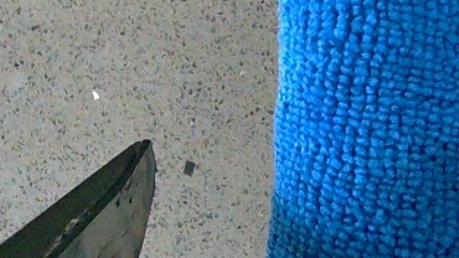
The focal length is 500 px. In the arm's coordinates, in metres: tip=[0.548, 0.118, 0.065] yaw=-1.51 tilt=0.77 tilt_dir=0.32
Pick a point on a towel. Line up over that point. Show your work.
Towel: pixel (453, 1)
Where the gripper would land: (347, 162)
Error right in the image: about 0.021 m
Error up in the image: about 0.027 m
Image right, in the arm's axes = (cos(yaw), sin(yaw)) = (cos(-1.51), sin(-1.51)) = (0.061, -0.998)
Image up, in the arm's axes = (-sin(yaw), cos(yaw)) = (0.998, 0.061)
Move = error right * image right + error up * image up = 0.021 * (0.061, -0.998) + 0.027 * (0.998, 0.061) = (0.028, -0.019) m
Goal = tip + move = (0.548, 0.118) + (0.028, -0.019) = (0.576, 0.099) m
Distance to move = sqrt(0.028^2 + (-0.019)^2) = 0.034 m
Lined up before moving (within 0.02 m)? 0.034 >= 0.02, so no
